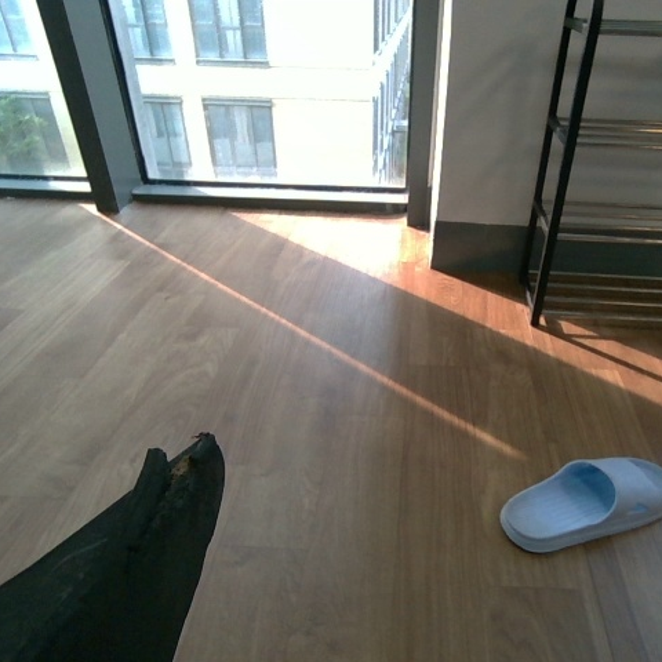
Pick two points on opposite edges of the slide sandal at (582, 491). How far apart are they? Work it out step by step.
Physical size ≈ 9.3 cm
Edges: (574, 462), (595, 538)
Apparent size = sqrt((595 - 574)^2 + (538 - 462)^2) = 79 px
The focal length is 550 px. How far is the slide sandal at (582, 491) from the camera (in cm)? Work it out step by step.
Distance from the camera = focal length * physical size / apparent size = 550 * 9.3 / 79 = 64.7 cm
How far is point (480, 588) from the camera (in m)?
0.611
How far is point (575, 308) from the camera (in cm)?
112.0
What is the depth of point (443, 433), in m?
0.795
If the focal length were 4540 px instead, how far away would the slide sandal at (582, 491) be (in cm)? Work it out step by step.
Distance from the camera = focal length * physical size / apparent size = 4540 * 9.3 / 79 = 534.5 cm
